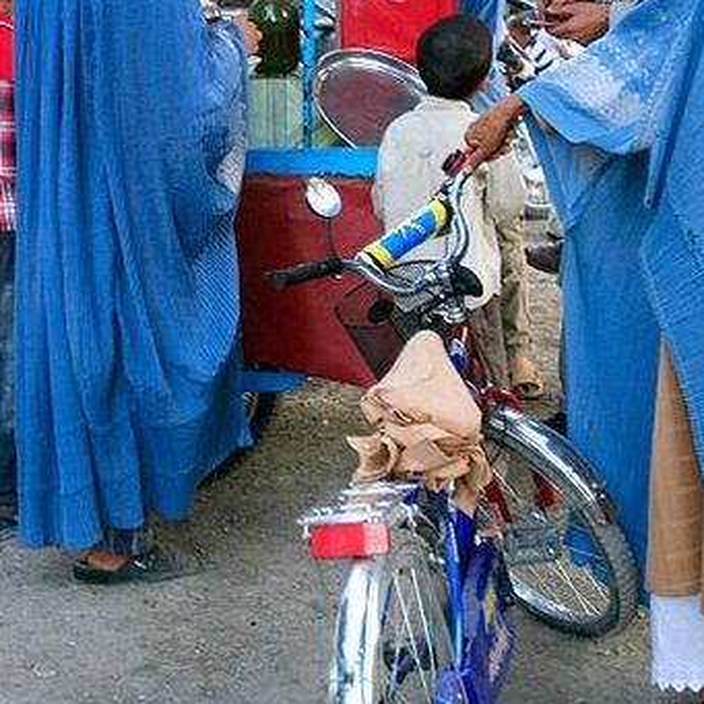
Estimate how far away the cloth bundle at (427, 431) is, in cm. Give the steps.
Edges: (432, 331), (432, 490)
True size ~ 26.1 cm
Apparent size = 490 - 331 = 159 px
Focal length ~ 1420 px
Depth = focal length * true size / apparent size = 1420 * 26.1 / 159 = 233.1 cm
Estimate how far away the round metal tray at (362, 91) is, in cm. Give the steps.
Edges: (312, 93), (424, 93)
True size ~ 31.9 cm
Apparent size = 424 - 312 = 112 px
Depth = focal length * true size / apparent size = 1420 * 31.9 / 112 = 404.4 cm
